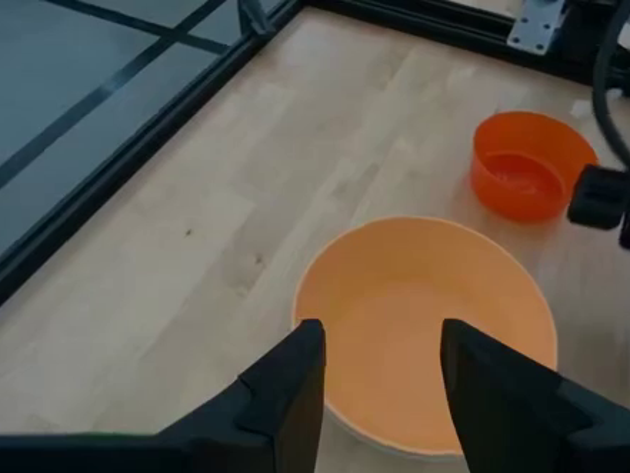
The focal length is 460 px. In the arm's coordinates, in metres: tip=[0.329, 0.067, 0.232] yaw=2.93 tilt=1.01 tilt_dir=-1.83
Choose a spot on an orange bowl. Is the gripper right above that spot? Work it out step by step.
Orange bowl: pixel (419, 335)
Going straight down, the gripper lands: below the image
Error right in the image ≈ 0.061 m
Error up in the image ≈ 0.122 m
Image right, in the arm's axes = (cos(yaw), sin(yaw)) = (cos(2.93), sin(2.93)) = (-0.978, 0.210)
Image up, in the arm's axes = (-sin(yaw), cos(yaw)) = (-0.210, -0.978)
Move = error right × image right + error up × image up = 0.061 × (-0.978, 0.210) + 0.122 × (-0.210, -0.978) = (-0.085, -0.107) m
Target = tip + move = (0.329, 0.067) + (-0.085, -0.107) = (0.244, -0.040) m
Distance to move = √((-0.085)² + (-0.107)²) = 0.137 m
Lined up (within 0.02 m)? 0.137 ≥ 0.02, so no
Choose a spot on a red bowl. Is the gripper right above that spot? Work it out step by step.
Red bowl: pixel (530, 165)
Going straight down, the gripper lands: below the image
Error right in the image ≈ 0.200 m
Error up in the image ≈ 0.327 m
Image right, in the arm's axes = (cos(yaw), sin(yaw)) = (cos(2.93), sin(2.93)) = (-0.978, 0.210)
Image up, in the arm's axes = (-sin(yaw), cos(yaw)) = (-0.210, -0.978)
Move = error right × image right + error up × image up = 0.200 × (-0.978, 0.210) + 0.327 × (-0.210, -0.978) = (-0.264, -0.278) m
Target = tip + move = (0.329, 0.067) + (-0.264, -0.278) = (0.065, -0.211) m
Distance to move = √((-0.264)² + (-0.278)²) = 0.383 m
Lined up (within 0.02 m)? 0.383 ≥ 0.02, so no
